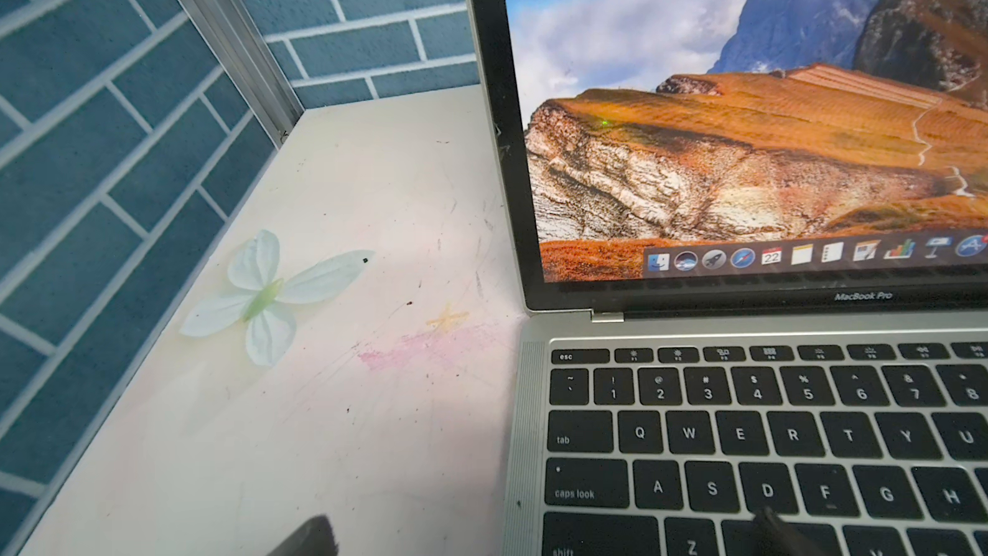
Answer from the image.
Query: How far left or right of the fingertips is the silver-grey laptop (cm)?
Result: 8.9 cm right
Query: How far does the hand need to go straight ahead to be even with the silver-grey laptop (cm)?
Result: roughly 8.1 cm
